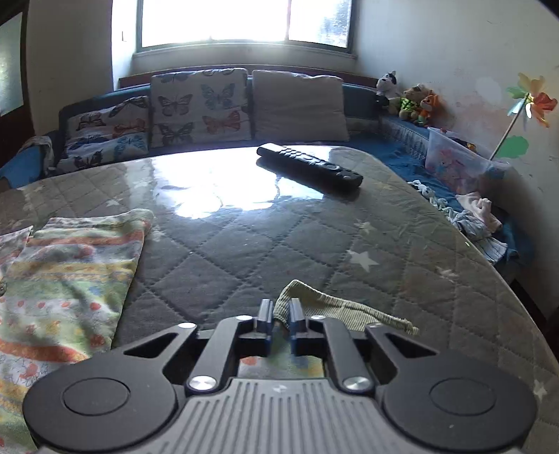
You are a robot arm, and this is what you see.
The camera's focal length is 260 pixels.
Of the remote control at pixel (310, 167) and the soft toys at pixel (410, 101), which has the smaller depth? The remote control is nearer the lens.
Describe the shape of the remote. It is a long, slim bar with rounded ends.
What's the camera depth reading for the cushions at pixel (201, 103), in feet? Roughly 4.5 feet.
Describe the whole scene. A black remote lies on a dark grey surface with pale star shapes, near some cloth with coloured bands. Behind it are cushions against a blue backrest under a bright window, with small stuffed toys and a plastic tub of items to the right. Black gripper jaws reach in from the bottom of the view.
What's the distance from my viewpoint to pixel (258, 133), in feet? It's roughly 4.9 feet from the lens.
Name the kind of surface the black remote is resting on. A dark grey fabric surface with stars
